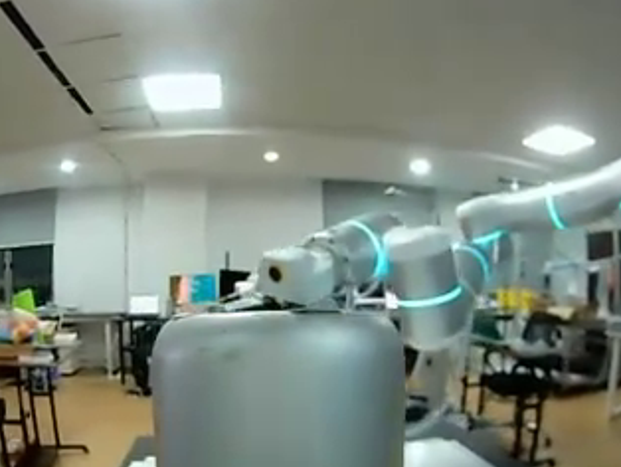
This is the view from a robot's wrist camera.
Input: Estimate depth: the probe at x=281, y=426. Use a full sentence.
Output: The depth of the probe at x=281, y=426 is 64 mm.
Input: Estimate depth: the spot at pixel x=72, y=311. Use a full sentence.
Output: The depth of the spot at pixel x=72, y=311 is 4465 mm.
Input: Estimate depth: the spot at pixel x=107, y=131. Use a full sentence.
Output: The depth of the spot at pixel x=107, y=131 is 3676 mm.
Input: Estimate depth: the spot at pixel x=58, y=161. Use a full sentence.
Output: The depth of the spot at pixel x=58, y=161 is 3974 mm.
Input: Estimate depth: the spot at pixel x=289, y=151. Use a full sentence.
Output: The depth of the spot at pixel x=289, y=151 is 4585 mm.
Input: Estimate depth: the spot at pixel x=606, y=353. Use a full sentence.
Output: The depth of the spot at pixel x=606, y=353 is 3656 mm.
